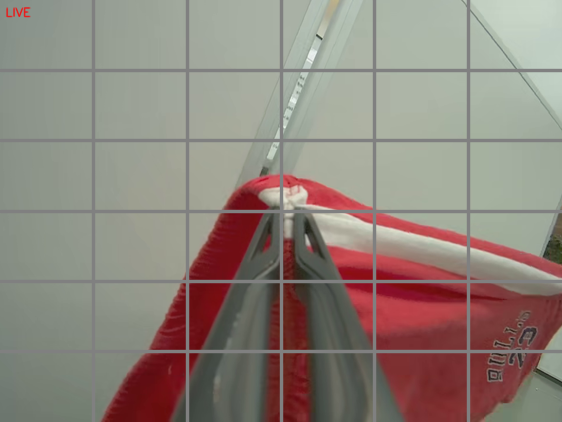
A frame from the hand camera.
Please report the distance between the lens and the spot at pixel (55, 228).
~34.3 cm.
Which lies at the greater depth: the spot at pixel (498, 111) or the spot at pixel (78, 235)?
The spot at pixel (498, 111).
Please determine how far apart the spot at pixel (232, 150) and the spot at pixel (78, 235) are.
~23.3 cm.
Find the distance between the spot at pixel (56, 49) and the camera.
~31.3 cm.
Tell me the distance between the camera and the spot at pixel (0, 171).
~31.0 cm.
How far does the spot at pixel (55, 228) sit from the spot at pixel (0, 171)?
~8.6 cm.
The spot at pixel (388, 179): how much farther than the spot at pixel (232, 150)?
~16.6 cm.
